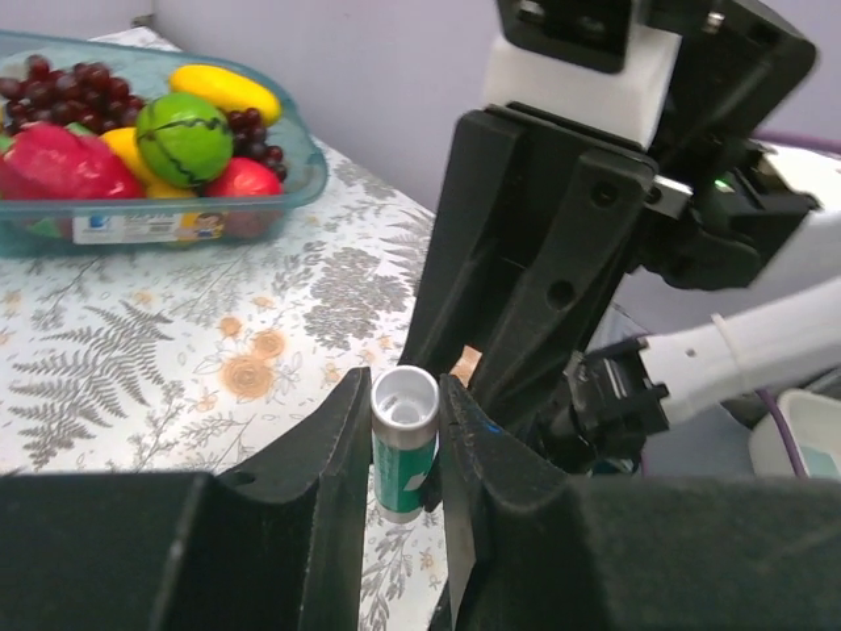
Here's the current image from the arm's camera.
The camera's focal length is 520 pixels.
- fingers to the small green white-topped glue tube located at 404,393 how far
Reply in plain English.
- 0.8 cm in a straight line.
